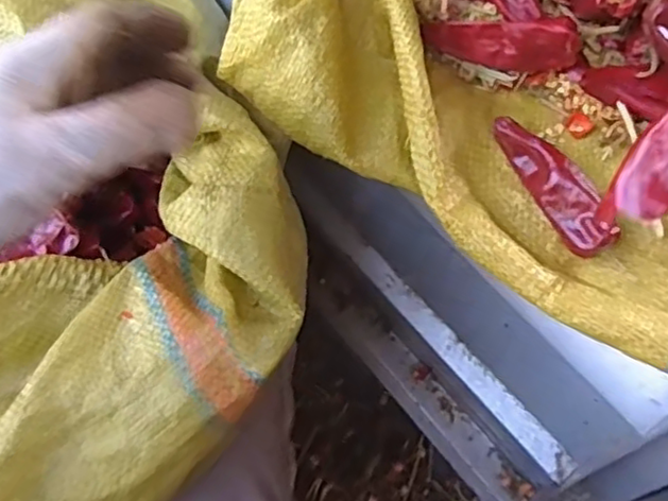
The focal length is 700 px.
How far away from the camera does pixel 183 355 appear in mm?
349

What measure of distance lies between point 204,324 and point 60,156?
5.90 inches

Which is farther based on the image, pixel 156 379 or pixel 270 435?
pixel 270 435

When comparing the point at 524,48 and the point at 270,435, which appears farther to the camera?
the point at 270,435

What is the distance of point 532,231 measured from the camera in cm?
36.9

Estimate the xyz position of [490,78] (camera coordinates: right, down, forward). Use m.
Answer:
(0.092, -0.102, 0.406)

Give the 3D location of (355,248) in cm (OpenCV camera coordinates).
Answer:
(1.8, -0.2, 60.8)

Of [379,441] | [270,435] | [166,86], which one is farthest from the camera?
[379,441]

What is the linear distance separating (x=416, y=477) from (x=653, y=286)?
1.964ft

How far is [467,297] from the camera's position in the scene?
53.3 cm

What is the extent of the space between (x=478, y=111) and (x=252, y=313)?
0.17 m

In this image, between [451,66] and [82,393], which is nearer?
[82,393]

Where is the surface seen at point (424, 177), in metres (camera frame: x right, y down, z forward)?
(0.046, -0.037, 0.353)

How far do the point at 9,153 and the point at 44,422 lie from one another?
18.2 centimetres

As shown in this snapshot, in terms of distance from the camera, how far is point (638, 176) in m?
0.26

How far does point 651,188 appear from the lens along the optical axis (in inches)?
10.11

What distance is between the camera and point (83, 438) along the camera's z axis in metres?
0.36

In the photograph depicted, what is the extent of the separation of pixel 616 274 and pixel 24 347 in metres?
0.32

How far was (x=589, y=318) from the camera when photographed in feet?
1.11

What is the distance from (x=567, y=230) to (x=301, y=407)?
0.62 m

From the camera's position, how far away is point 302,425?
2.953 feet

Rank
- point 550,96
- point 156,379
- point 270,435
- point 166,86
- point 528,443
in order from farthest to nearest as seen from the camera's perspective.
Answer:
point 528,443 > point 270,435 > point 550,96 > point 156,379 > point 166,86

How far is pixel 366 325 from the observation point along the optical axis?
641 mm
